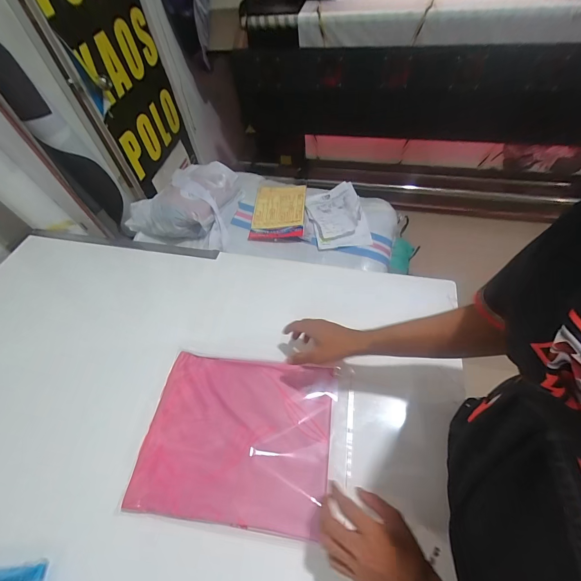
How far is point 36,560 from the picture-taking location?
471 millimetres

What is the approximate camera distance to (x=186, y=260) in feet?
2.730

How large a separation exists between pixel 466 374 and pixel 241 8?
74.94 inches

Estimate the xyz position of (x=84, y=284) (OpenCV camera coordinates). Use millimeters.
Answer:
(-574, -18, 866)

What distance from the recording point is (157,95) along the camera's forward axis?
1.654 meters

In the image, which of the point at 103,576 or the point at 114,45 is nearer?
the point at 103,576

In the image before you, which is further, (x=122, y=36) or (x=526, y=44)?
(x=122, y=36)

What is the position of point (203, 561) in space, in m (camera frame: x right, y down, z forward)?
(-0.131, 0.409, 0.470)

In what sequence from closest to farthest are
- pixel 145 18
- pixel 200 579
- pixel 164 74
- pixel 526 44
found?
pixel 200 579, pixel 526 44, pixel 145 18, pixel 164 74

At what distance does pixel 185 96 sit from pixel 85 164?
3.498 feet

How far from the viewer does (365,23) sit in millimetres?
1359

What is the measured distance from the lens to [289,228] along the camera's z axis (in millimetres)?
932

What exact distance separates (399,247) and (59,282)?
3.791ft

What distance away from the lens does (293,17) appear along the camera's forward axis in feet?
4.969

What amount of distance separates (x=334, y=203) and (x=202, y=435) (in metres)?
0.747

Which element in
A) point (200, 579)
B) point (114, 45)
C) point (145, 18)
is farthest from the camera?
point (145, 18)

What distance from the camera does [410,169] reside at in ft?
5.796

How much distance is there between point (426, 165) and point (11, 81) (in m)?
1.761

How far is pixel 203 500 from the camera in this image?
0.489m

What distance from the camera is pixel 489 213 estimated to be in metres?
1.784

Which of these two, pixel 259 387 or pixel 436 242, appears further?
pixel 436 242

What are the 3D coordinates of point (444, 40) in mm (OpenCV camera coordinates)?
(639, -1034, 1287)

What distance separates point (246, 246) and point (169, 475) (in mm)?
607
